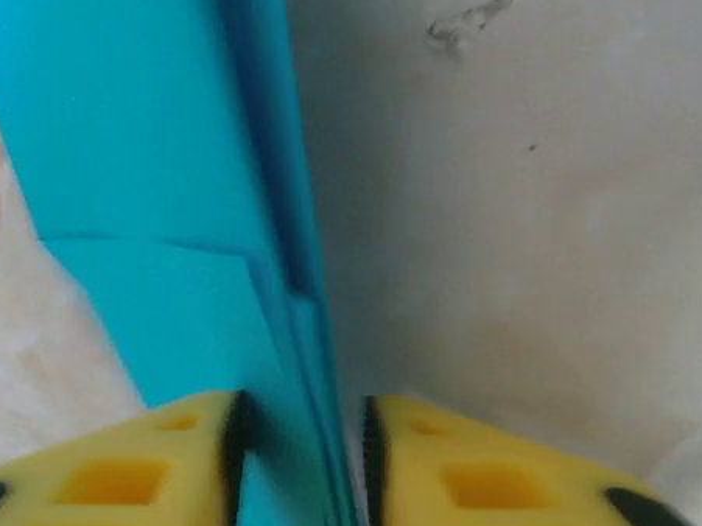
- In which direction and by how much should the end effector translate sideways to align with the folded paper near x=125, y=101? Answer in a sentence.
- The left-right offset of the folded paper near x=125, y=101 with respect to the end effector is 3.2cm left.
- Would a 1.9cm advance of the TCP along its approach vector fall short of the folded paper near x=125, y=101? Reply YES or NO.
- YES.
